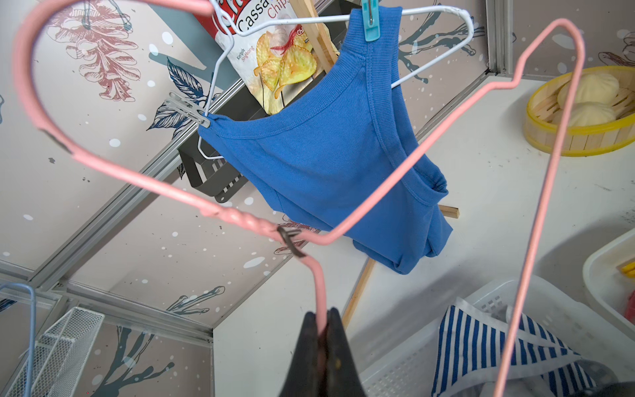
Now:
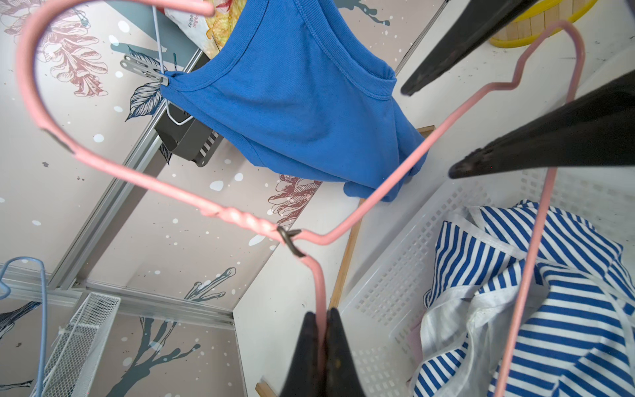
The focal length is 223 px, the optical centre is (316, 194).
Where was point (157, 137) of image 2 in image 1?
[178, 156]
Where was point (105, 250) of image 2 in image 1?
[95, 254]
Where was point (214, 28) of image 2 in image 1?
[264, 67]
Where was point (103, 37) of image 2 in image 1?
[143, 44]
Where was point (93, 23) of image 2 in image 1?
[135, 29]
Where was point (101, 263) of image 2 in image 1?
[88, 265]
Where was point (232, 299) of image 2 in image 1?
[215, 316]
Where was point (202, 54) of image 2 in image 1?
[244, 86]
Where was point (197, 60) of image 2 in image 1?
[238, 90]
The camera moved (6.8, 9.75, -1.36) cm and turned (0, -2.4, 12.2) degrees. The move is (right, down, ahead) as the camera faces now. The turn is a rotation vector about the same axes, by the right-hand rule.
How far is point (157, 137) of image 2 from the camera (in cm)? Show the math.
Match in image 1: (178, 156)
Lens distortion: small
With the camera's turn undone = (178, 156) rotated by (0, 2.4, -12.2) degrees = (186, 185)
Parallax in y = 185 - 137 = 48 px
Pixels from centre = 185 - 194 = -9 px
Depth = (focal length * move down - pixels from centre * move ahead) / parallax = (223 * 9.75 - (-9) * (-1.36)) / 48 = (2174.25 - 12.24) / 48 = 2162.01 / 48 = 45.0 cm
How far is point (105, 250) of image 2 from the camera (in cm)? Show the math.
Match in image 1: (95, 254)
Lens distortion: small
With the camera's turn undone = (95, 254) rotated by (0, 2.4, -12.2) degrees = (129, 294)
Parallax in y = 294 - 250 = 44 px
Pixels from centre = 294 - 194 = 100 px
Depth = (focal length * move down - pixels from centre * move ahead) / parallax = (223 * 9.75 - 100 * (-1.36)) / 44 = (2174.25 - (-136)) / 44 = 2310.25 / 44 = 52.5 cm
